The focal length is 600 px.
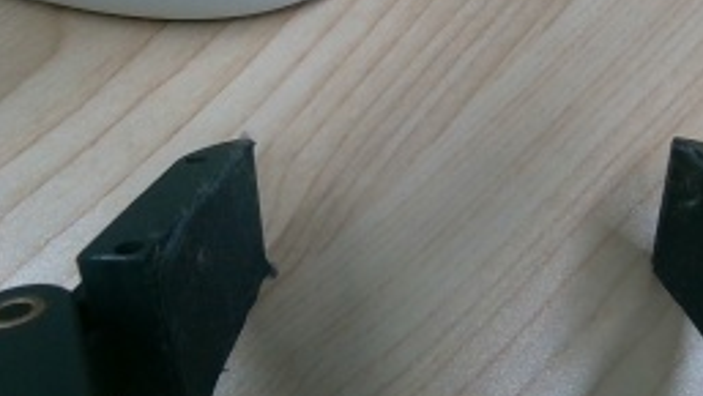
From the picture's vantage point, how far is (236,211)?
8.7cm

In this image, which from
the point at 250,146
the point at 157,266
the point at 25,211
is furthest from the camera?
the point at 25,211

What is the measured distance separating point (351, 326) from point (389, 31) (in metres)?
0.065

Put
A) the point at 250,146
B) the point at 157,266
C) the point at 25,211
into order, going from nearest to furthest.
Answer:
the point at 157,266
the point at 250,146
the point at 25,211

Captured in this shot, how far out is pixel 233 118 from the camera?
0.123 metres

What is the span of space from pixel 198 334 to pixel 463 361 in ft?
0.147

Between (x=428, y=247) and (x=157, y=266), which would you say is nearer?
(x=157, y=266)

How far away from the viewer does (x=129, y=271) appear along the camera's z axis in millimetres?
66

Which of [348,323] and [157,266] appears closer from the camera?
[157,266]

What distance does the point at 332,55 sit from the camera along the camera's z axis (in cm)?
12.7

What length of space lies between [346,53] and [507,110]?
0.120ft

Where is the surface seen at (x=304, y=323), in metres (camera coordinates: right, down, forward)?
(-0.008, 0.022, 0.104)

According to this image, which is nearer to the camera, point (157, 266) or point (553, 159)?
point (157, 266)

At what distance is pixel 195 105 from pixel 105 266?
64 mm

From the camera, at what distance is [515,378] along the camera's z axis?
96 millimetres

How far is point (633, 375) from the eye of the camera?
0.094 metres

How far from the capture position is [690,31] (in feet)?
0.401

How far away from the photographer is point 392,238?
109 mm

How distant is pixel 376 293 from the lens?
105mm

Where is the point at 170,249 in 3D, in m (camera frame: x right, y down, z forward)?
(-0.020, 0.006, 0.069)

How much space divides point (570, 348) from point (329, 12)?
0.086 metres

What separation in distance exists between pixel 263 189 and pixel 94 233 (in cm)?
3.2

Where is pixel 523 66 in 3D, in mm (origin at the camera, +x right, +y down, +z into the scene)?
(36, -28, 122)
